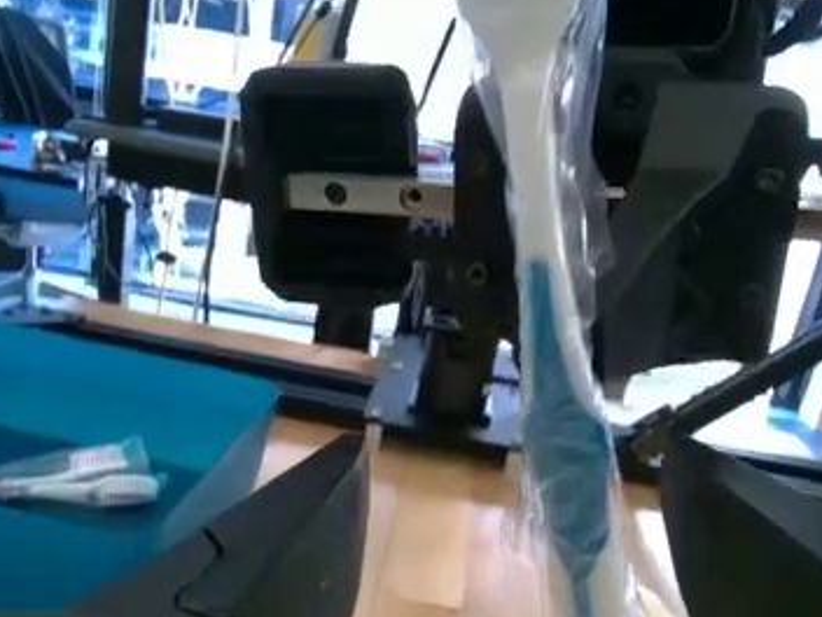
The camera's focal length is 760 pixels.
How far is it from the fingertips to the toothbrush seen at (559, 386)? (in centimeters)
Roughly 1.9 cm.

